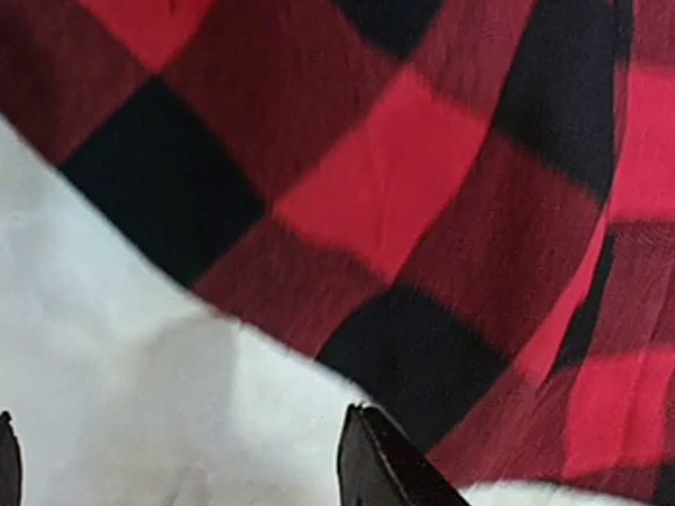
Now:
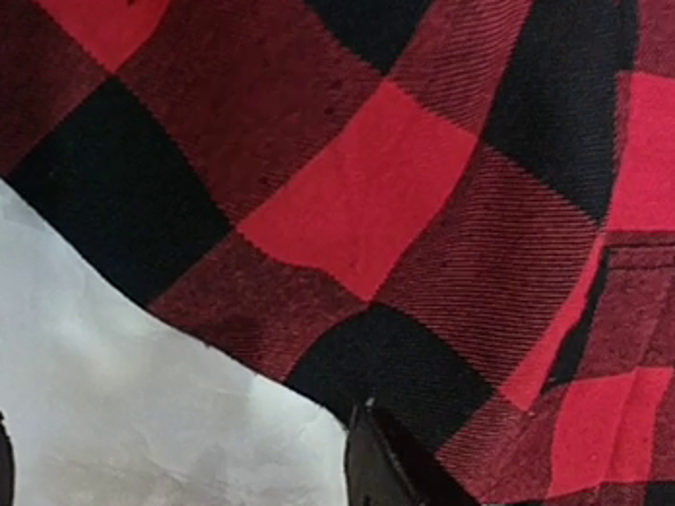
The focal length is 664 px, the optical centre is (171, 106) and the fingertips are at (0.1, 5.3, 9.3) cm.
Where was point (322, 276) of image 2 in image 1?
[350, 255]
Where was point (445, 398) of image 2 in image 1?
[464, 373]
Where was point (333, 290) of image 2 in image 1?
[360, 268]
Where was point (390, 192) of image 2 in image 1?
[410, 176]
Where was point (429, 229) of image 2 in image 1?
[446, 212]
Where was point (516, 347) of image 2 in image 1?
[528, 326]
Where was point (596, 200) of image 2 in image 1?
[598, 188]
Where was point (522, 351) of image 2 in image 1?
[534, 330]
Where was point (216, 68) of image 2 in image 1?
[251, 65]
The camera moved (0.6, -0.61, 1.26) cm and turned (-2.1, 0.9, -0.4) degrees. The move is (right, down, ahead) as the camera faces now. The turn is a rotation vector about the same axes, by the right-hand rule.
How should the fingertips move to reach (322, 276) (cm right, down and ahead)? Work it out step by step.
Match in image 1: (350, 255)
Lens distortion: small
With the camera's turn undone = (350, 255) rotated by (2.1, -0.9, 0.4) degrees = (337, 230)
Disparity in y = 230 − 276 = -46 px
Pixels from centre = 230 − 106 = 124 px
Depth = (focal length × move down − pixels from centre × move ahead) ÷ disparity = (664 × (-0.61) − 124 × 1.26) ÷ (-46) = (-405.04 − 156.24) ÷ (-46) = -561.28 ÷ (-46) = 12.2 cm
Right of the camera ≈ 2.9 cm
Down from the camera ≈ 3.3 cm
From the fingertips = (right, down, depth) − fingertips = (2.9, 3.3, 12.2) − (0.1, 5.3, 9.3) = (2.8, -2.0, 2.9) cm
If I closed now, would that point be between the fingertips? no
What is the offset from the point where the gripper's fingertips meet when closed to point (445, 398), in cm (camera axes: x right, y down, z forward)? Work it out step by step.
Match in image 1: (464, 373)
Lens distortion: significant, but it mostly cancels in the depth
With the camera's turn undone = (464, 373) rotated by (2.1, -0.9, 0.4) degrees = (446, 345)
Disparity in y = 345 − 398 = -53 px
Pixels from centre = 345 − 106 = 239 px
Depth = (focal length × move down − pixels from centre × move ahead) ÷ disparity = (664 × (-0.61) − 239 × 1.26) ÷ (-53) = (-405.04 − 301.14) ÷ (-53) = -706.18 ÷ (-53) = 13.3 cm
Right of the camera ≈ 6.3 cm
Down from the camera ≈ 6.7 cm
From the fingertips = (right, down, depth) − fingertips = (6.3, 6.7, 13.3) − (0.1, 5.3, 9.3) = (6.2, 1.4, 4.0) cm
If I closed now, would that point be between the fingertips? no
